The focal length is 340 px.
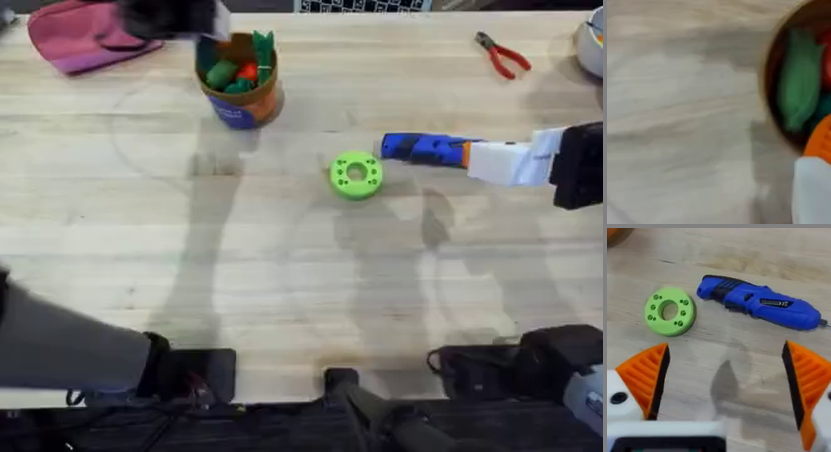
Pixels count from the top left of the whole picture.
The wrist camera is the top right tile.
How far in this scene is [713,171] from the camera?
1.191ft

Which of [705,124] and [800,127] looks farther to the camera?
[705,124]

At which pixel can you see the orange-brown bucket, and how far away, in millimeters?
(767,68), 294 millimeters

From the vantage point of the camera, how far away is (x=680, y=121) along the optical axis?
37.2 cm

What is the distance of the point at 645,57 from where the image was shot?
1.253 feet

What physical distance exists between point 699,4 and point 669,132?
0.467 feet

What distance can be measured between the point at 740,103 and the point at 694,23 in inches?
3.93

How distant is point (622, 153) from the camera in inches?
14.70

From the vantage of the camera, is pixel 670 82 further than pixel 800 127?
Yes

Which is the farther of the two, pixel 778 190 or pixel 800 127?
pixel 778 190

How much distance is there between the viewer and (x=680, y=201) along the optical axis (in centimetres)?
36.3

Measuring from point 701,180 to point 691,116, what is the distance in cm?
6.9

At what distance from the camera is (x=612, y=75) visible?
0.383 meters

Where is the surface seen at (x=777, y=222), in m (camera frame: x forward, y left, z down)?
(0.352, -0.062, 0.119)

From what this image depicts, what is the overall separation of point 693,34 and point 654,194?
0.174m

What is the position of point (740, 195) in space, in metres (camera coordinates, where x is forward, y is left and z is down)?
(0.358, -0.023, 0.090)

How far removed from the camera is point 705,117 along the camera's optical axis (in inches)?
14.56

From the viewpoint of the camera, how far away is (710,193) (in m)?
0.361
